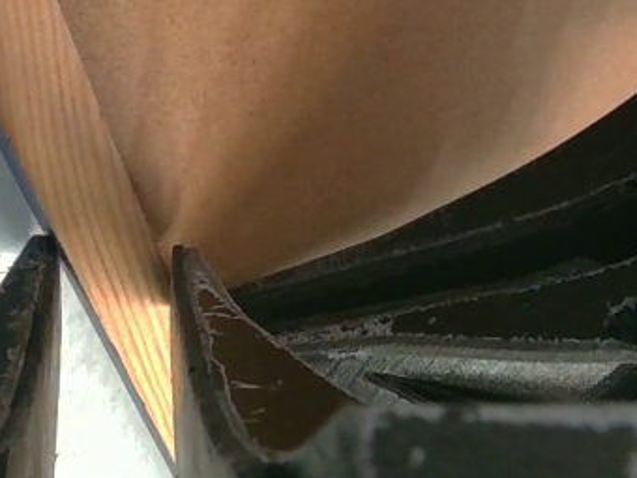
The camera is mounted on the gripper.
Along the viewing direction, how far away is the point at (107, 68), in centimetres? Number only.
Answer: 12.4
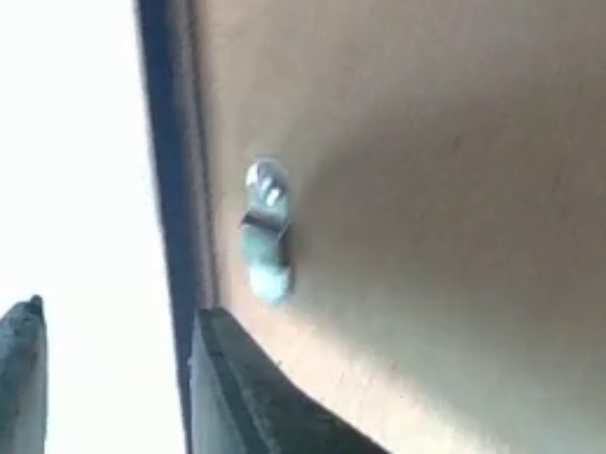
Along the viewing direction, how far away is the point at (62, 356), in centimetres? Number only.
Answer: 23.4
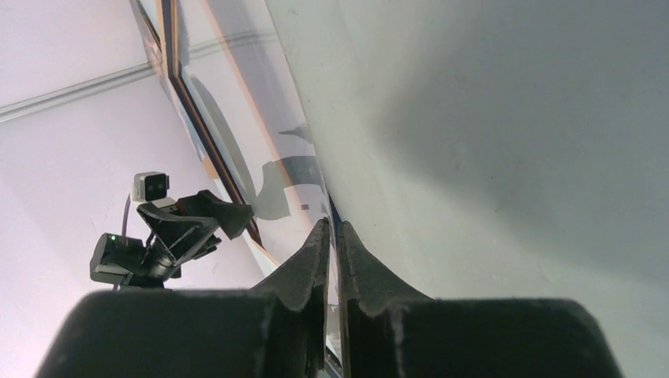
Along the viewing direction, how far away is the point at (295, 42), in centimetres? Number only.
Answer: 16.9
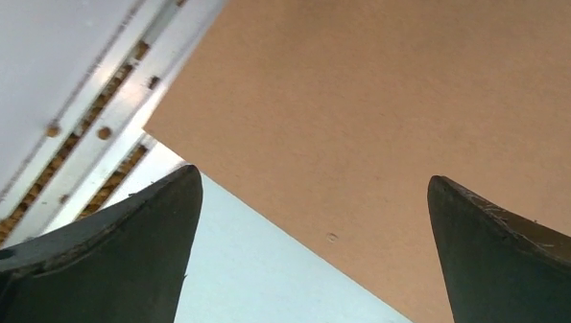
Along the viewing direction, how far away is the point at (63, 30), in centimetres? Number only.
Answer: 19.6
